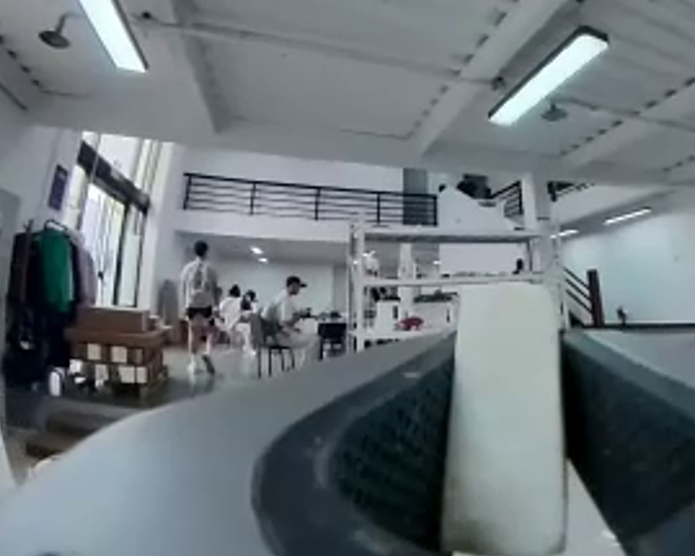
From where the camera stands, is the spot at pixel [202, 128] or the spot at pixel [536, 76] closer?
The spot at pixel [536, 76]
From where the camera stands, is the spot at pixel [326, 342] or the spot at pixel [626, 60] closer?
The spot at pixel [626, 60]
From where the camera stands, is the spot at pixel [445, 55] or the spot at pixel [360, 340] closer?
The spot at pixel [445, 55]
